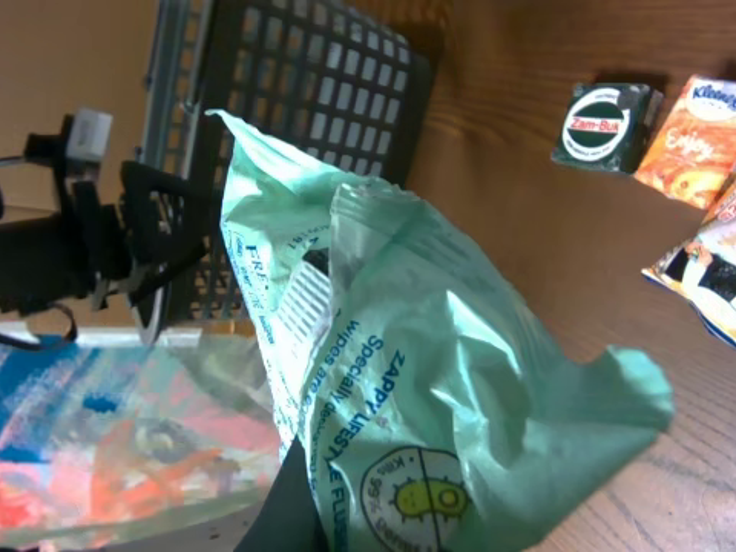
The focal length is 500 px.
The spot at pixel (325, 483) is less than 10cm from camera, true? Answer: Yep.
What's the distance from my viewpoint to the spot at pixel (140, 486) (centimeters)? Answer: It's about 102.0cm away.
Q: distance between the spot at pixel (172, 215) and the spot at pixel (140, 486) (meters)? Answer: That's roughly 0.911m.
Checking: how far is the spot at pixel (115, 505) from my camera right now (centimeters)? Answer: Looks like 100.7cm.
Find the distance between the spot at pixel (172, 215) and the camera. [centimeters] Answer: 32.8cm.
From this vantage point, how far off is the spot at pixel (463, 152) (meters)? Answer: 0.537m.
